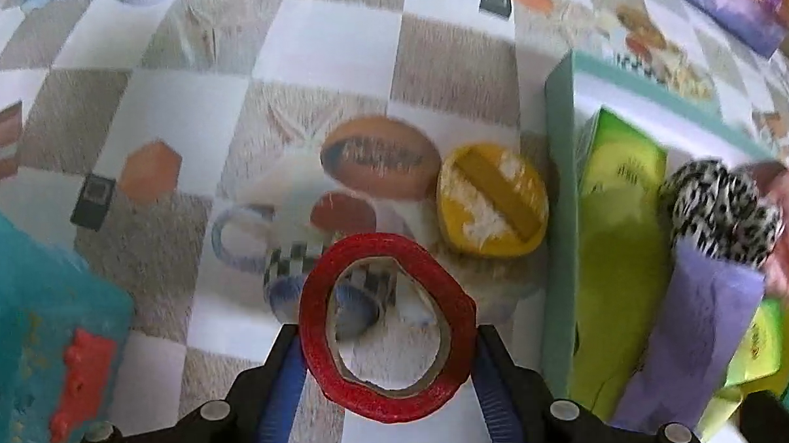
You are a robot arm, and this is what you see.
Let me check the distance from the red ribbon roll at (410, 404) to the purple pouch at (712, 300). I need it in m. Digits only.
0.124
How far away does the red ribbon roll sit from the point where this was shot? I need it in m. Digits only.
0.109
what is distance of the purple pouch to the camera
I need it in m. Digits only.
0.118
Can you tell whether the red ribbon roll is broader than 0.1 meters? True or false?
false
